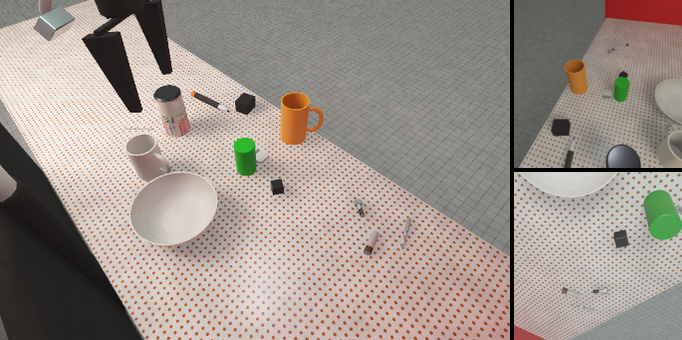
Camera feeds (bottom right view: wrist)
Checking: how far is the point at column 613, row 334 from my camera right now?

Approx. 217.9 cm.

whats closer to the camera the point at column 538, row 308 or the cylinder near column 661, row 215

The cylinder near column 661, row 215.

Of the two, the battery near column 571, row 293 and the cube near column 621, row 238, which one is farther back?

The battery.

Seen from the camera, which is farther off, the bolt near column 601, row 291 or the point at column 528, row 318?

The point at column 528, row 318.

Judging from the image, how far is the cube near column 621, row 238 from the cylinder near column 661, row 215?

Approx. 11.5 cm.

